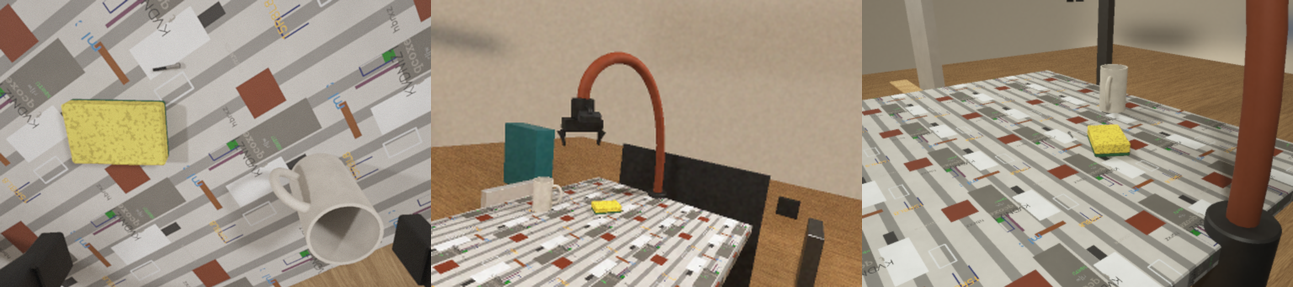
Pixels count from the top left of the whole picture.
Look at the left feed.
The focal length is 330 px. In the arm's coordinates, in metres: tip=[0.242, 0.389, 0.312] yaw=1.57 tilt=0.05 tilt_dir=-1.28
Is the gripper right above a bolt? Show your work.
Bolt: at (167, 67)
Going straight down, the gripper lands at: (235, 83)
Gap right in the image ~ -0.068 m
Gap up in the image ~ 0.019 m
Image right, in the arm's axes = (cos(yaw), sin(yaw)) = (cos(1.57), sin(1.57)) = (0.001, 1.000)
Image up, in the arm's axes = (-sin(yaw), cos(yaw)) = (-1.000, 0.001)
Move = gap right * image right + gap up * image up = -0.068 * (0.001, 1.000) + 0.019 * (-1.000, 0.001) = (-0.019, -0.068) m
Target = tip + move = (0.242, 0.389) + (-0.019, -0.068) = (0.223, 0.321) m
Distance to move = sqrt((-0.019)**2 + (-0.068)**2) = 0.071 m
Lined up (within 0.02 m)? 0.071 >= 0.02, so no
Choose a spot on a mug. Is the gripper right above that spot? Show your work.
Mug: at (325, 194)
Going straight down, the gripper lands at: (235, 83)
Gap right in the image ~ 0.078 m
Gap up in the image ~ -0.086 m
Image right, in the arm's axes = (cos(yaw), sin(yaw)) = (cos(1.57), sin(1.57)) = (0.001, 1.000)
Image up, in the arm's axes = (-sin(yaw), cos(yaw)) = (-1.000, 0.001)
Move = gap right * image right + gap up * image up = 0.078 * (0.001, 1.000) + (-0.086) * (-1.000, 0.001) = (0.086, 0.078) m
Target = tip + move = (0.242, 0.389) + (0.086, 0.078) = (0.328, 0.467) m
Distance to move = sqrt(0.086**2 + 0.078**2) = 0.116 m
Lined up (within 0.02 m)? 0.116 >= 0.02, so no
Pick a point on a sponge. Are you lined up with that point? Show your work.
Sponge: at (116, 131)
Going straight down, the gripper lands at: (235, 83)
Gap right in the image ~ -0.125 m
Gap up in the image ~ -0.040 m
Image right, in the arm's axes = (cos(yaw), sin(yaw)) = (cos(1.57), sin(1.57)) = (0.001, 1.000)
Image up, in the arm's axes = (-sin(yaw), cos(yaw)) = (-1.000, 0.001)
Move = gap right * image right + gap up * image up = -0.125 * (0.001, 1.000) + (-0.040) * (-1.000, 0.001) = (0.040, -0.125) m
Target = tip + move = (0.242, 0.389) + (0.040, -0.125) = (0.282, 0.264) m
Distance to move = sqrt(0.040**2 + (-0.125)**2) = 0.131 m
Lined up (within 0.02 m)? 0.131 >= 0.02, so no
